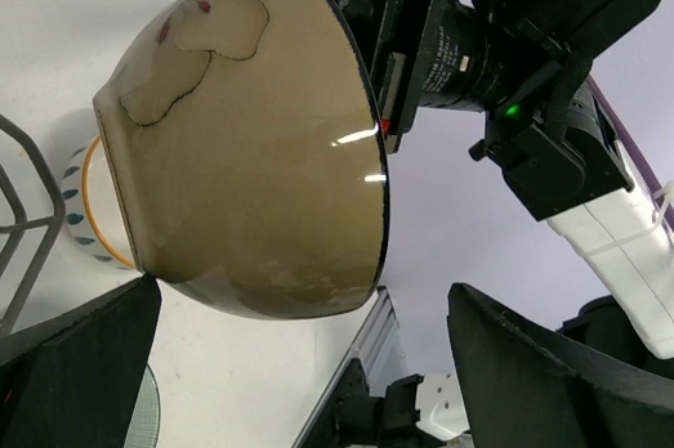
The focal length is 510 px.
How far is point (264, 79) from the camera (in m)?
0.116
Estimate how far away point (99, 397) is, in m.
0.112
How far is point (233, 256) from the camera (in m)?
0.125
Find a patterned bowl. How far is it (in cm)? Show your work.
Pixel: (101, 243)
Edge pixels: (75, 152), (106, 264)
Apparent size = √((106 − 75)² + (264 − 152)²) = 116 px
True size ≈ 8.1 cm
Depth = focal length × true size / apparent size = 510 × 8.1 / 116 = 35.6 cm
